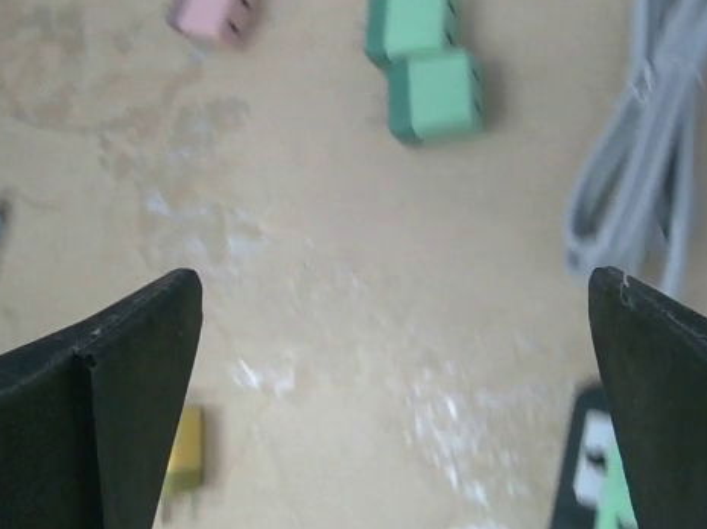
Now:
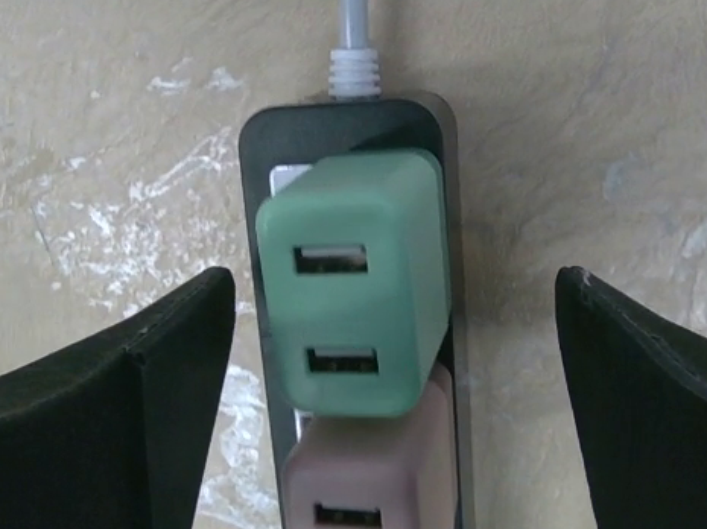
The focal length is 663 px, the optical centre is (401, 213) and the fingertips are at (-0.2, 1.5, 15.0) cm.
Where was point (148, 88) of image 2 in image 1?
[510, 340]
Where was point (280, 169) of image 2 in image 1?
[589, 411]
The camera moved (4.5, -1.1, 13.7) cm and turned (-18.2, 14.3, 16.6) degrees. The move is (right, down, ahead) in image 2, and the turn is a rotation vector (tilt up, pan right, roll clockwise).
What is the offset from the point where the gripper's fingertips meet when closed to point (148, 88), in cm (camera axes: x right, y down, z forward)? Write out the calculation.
Match in image 1: (510, 340)
Lens distortion: small
With the camera's turn undone = (510, 340) rotated by (18.2, -14.3, -16.6) degrees = (345, 117)
Parallax in x = 345 - 148 = 197 px
Pixels from centre = 345 - 401 = -56 px
Depth = (focal length * move right - pixels from centre * move ahead) / parallax = (663 * 4.5 - (-56) * 13.7) / 197 = (2983.5 - (-767.2)) / 197 = 3750.7 / 197 = 19.0 cm
Right of the camera = (x - centre x) * depth / focal length = (148 - 401) * 19.0 / 663 = -7.3 cm
Down from the camera = (y - centre y) * depth / focal length = (88 - 213) * 19.0 / 663 = -3.6 cm
From the fingertips = (right, down, depth) - fingertips = (-7.3, -3.6, 19.0) - (-0.2, 1.5, 15.0) = (-7.1, -5.1, 4.0) cm
Would the fingertips close on that exact spot? no
